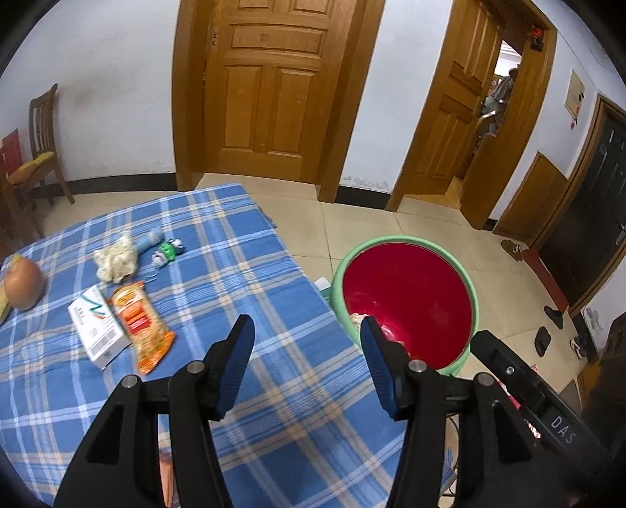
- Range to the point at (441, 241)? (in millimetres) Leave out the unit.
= 1419
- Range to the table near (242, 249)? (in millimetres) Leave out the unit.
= 303
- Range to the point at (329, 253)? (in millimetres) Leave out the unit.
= 1144
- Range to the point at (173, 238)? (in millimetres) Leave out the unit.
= 294
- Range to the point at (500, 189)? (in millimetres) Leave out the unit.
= 1398
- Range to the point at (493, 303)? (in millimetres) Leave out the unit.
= 1102
